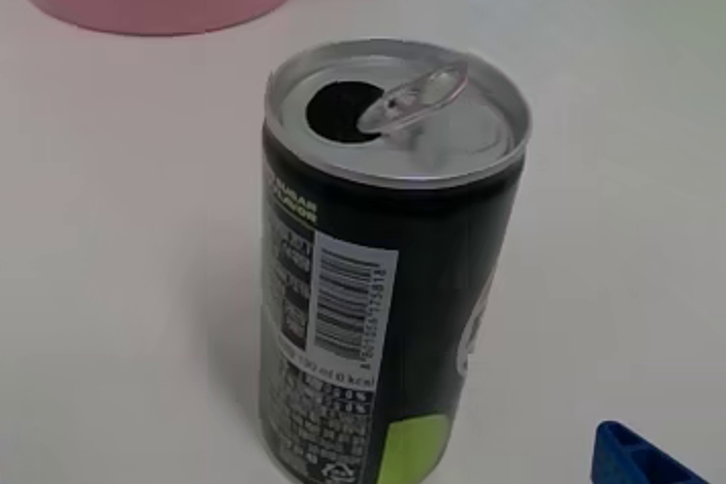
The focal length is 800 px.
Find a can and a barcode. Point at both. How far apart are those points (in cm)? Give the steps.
Can: at (387, 204), depth ≈ 14.1 cm
Barcode: at (346, 297), depth ≈ 15.8 cm
Offset across the image ≈ 1.9 cm
Depth offset = 15.8 − 14.1 = 1.7 cm
Straight-line distance = √(offset across the image² + depth offset²) = √(1.9² + 1.7²) = 2.5 cm
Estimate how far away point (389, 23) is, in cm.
41.3
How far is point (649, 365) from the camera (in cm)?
23.9
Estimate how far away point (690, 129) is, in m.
0.342
